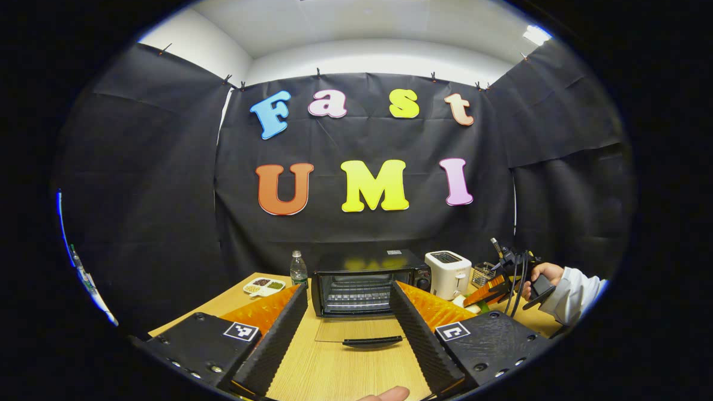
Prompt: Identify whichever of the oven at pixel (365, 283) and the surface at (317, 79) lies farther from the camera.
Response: The surface at (317, 79)

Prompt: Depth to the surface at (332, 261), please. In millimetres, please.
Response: 535mm

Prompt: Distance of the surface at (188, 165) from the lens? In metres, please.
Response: 0.63m

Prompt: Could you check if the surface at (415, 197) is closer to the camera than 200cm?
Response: Yes

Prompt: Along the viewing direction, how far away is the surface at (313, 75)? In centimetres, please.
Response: 95cm

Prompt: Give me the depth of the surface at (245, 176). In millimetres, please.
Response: 885mm

